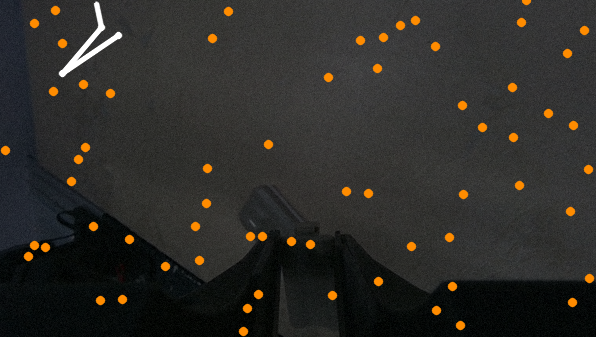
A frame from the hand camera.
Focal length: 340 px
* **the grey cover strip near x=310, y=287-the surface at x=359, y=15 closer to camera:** The grey cover strip near x=310, y=287.
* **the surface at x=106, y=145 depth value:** 46.2 cm.
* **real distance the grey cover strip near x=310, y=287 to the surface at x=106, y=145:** 41.2 cm.
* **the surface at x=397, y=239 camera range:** 24.3 cm.
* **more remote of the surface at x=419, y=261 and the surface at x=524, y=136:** The surface at x=419, y=261.
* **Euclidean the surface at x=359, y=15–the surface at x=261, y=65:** 9.4 cm.
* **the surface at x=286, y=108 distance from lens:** 27.9 cm.
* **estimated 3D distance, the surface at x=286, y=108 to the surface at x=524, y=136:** 17.0 cm.
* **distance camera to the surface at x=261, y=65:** 28.6 cm.
